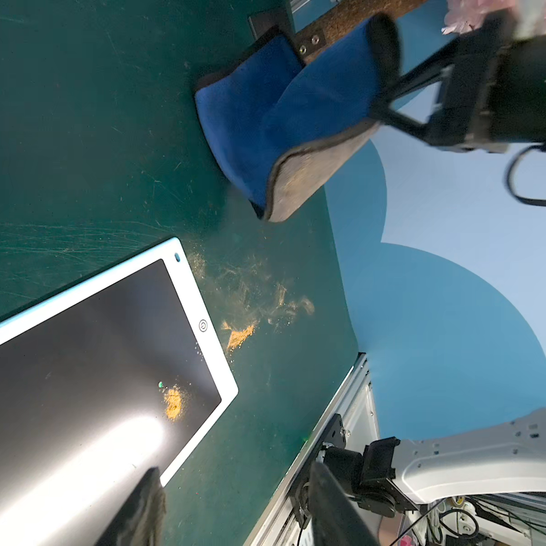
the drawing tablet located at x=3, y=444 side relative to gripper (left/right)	left
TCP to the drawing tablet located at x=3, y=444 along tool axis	71 mm
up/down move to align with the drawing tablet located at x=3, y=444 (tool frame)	down by 83 mm
